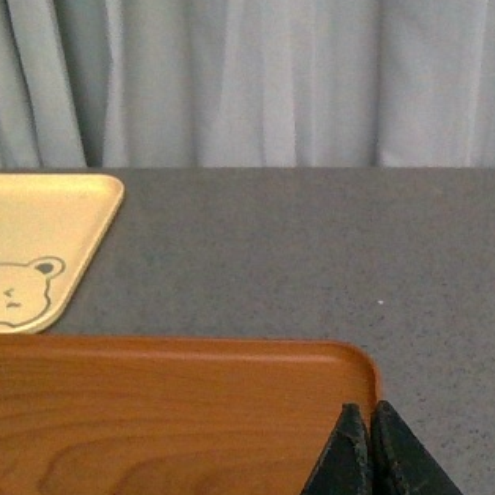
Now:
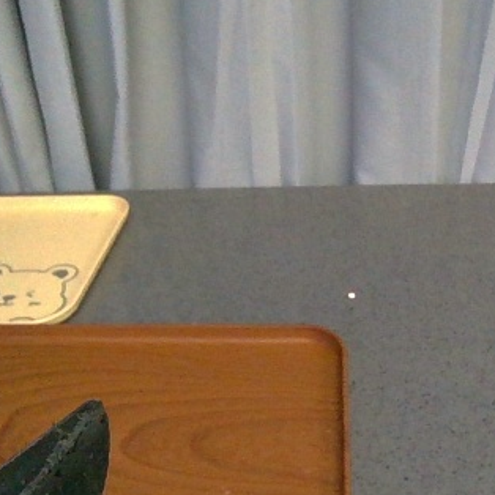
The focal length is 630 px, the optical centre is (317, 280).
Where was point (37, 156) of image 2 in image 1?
[20, 129]
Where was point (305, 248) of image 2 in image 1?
[324, 241]
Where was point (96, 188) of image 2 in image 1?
[87, 164]
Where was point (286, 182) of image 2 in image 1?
[301, 161]
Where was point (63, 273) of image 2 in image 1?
[48, 268]
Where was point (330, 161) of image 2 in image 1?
[351, 138]
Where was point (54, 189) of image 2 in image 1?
[39, 165]
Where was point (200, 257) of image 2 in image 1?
[206, 251]
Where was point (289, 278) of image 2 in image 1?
[307, 278]
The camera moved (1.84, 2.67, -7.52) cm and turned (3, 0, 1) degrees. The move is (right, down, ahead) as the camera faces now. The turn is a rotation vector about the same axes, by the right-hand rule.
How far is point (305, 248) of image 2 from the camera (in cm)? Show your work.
Match in image 1: (324, 241)
Lens distortion: small
With the camera's turn undone = (324, 241) rotated by (-3, 0, -1) degrees = (324, 274)
Shift in y = 274 − 248 = 26 px
Pixels from centre = 274 − 280 = -6 px
Depth = (focal length × move down − pixels from centre × move ahead) / shift = (630 × 2.67 − (-6) × (-7.52)) / 26 = (1682.1 − 45.12) / 26 = 1636.98 / 26 = 63.0 cm
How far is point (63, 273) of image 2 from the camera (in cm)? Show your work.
Match in image 1: (48, 268)
Lens distortion: small
With the camera's turn undone = (48, 268) rotated by (-3, 0, -1) degrees = (48, 306)
Shift in y = 306 − 273 = 33 px
Pixels from centre = 306 − 280 = 26 px
Depth = (focal length × move down − pixels from centre × move ahead) / shift = (630 × 2.67 − 26 × (-7.52)) / 33 = (1682.1 − (-195.52)) / 33 = 1877.62 / 33 = 56.9 cm
